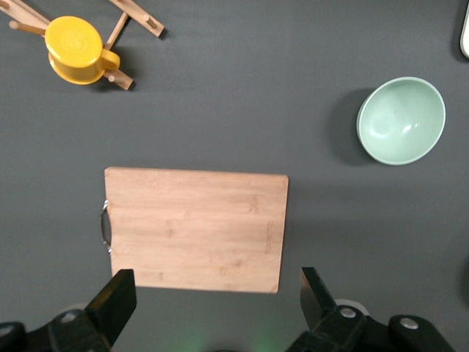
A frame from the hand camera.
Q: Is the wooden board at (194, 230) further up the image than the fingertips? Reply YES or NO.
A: YES.
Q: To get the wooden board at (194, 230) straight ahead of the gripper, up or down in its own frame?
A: Down.
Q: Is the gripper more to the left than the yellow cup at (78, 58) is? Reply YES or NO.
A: NO.
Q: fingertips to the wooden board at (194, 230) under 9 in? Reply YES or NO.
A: NO.
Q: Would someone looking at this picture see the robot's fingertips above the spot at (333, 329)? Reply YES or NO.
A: YES.
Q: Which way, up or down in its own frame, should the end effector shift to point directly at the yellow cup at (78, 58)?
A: Up.
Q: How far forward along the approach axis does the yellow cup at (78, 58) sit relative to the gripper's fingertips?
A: Roughly 9.1 in.
